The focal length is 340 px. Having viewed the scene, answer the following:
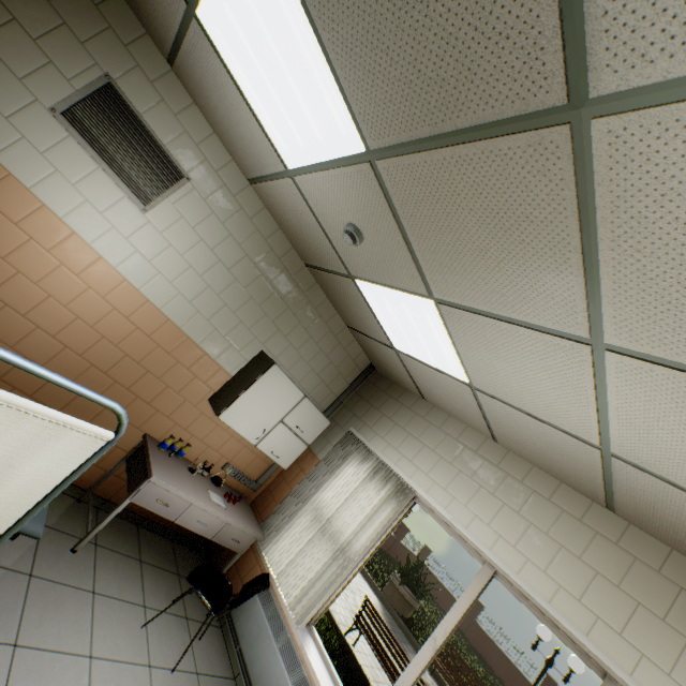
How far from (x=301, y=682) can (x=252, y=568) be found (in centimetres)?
125

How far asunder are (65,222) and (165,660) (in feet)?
11.8

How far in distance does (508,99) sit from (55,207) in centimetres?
319

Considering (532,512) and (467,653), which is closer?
(532,512)

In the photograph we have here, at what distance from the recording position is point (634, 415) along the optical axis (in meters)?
1.71

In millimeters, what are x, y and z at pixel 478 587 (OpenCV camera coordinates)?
(1143, 2064, 2891)

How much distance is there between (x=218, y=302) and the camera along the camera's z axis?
3545 millimetres

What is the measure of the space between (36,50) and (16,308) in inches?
72.5

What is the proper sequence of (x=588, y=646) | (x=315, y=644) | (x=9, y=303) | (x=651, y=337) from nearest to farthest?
(x=651, y=337) < (x=588, y=646) < (x=9, y=303) < (x=315, y=644)

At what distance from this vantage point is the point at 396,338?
11.2 feet

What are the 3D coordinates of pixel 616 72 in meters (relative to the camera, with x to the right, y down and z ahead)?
(0.69, -0.68, 0.86)

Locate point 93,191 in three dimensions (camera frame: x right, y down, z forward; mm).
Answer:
(-2004, -1219, 2758)

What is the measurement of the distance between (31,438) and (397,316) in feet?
8.27

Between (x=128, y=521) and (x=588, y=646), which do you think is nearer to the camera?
(x=588, y=646)

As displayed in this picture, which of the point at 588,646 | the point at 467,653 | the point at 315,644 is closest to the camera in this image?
the point at 588,646

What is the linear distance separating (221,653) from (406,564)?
11.8 m

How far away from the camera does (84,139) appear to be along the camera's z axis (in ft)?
8.62

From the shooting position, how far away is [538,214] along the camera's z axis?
1.30 m

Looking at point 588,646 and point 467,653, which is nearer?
point 588,646

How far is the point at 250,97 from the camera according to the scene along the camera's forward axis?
220 centimetres

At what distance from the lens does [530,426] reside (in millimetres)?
2641

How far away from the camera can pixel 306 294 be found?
4.06 meters

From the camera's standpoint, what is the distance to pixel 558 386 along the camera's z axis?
1.99 meters
